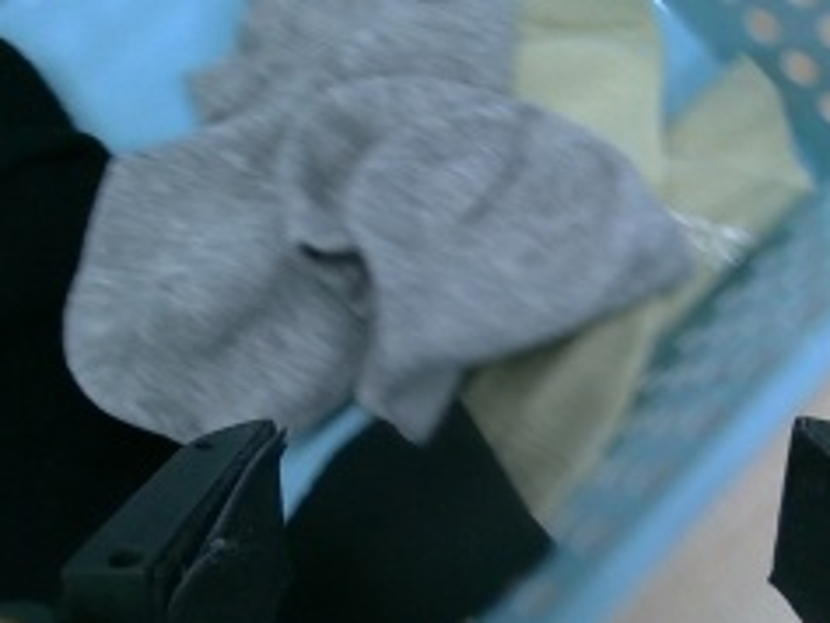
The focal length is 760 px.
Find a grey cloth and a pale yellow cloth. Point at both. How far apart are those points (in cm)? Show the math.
Grey cloth: at (390, 229), depth ≈ 17.1 cm
Pale yellow cloth: at (548, 400), depth ≈ 18.5 cm
Gap across the image ≈ 5.3 cm
Depth gap = 18.5 - 17.1 = 1.4 cm
Total distance = sqrt(gap across the image^2 + depth gap^2) = sqrt(5.3^2 + 1.4^2) = 5.5 cm
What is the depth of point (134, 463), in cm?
18.3
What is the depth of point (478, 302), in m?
0.172
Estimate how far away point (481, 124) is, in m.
0.177
